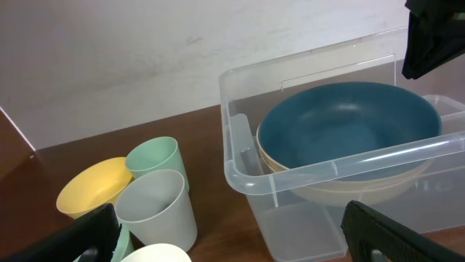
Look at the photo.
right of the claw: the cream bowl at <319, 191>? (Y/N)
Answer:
Y
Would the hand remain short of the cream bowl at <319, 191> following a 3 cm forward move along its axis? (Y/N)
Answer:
Y
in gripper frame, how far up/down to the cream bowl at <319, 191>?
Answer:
4.9 cm down
